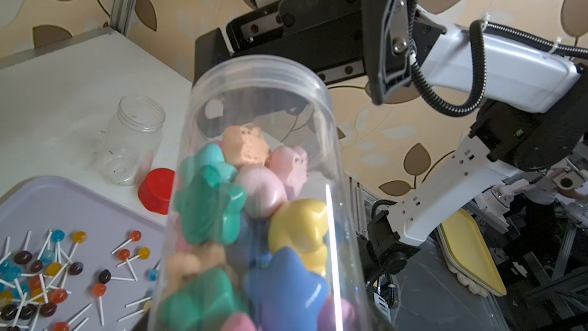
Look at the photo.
Q: In the camera view, which side of the jar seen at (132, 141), left or right, faces toward the gripper?
[A] right
[B] left
A: A
Q: Is the claim 'the jar is not on the left side of the photo' correct?
[A] no
[B] yes
A: A
